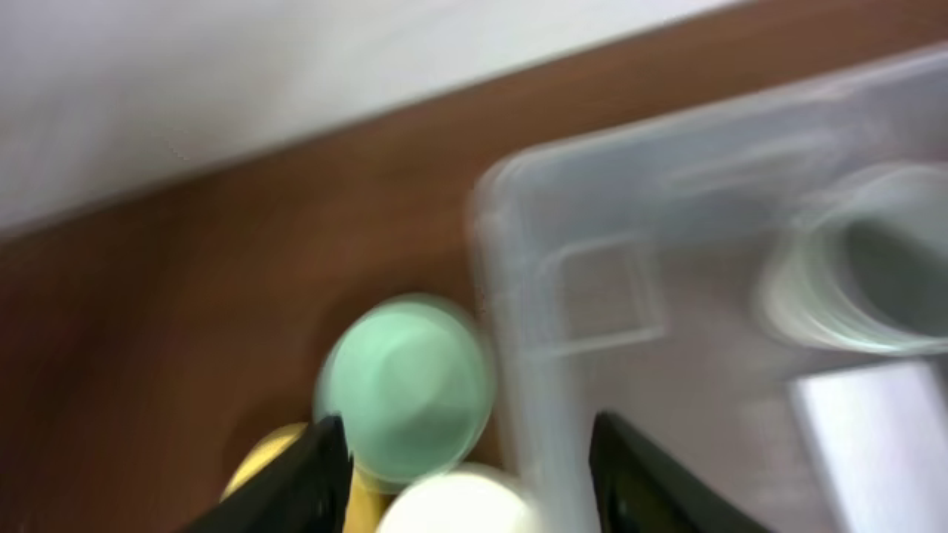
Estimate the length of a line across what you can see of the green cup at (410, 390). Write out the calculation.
Physical size ≈ 12.3 cm
Edge pixels: (354, 323), (466, 455)
Apparent size = √((466 − 354)² + (455 − 323)²) = 173 px
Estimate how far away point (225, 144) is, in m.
0.483
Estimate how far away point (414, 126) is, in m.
0.441
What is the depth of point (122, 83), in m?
0.388
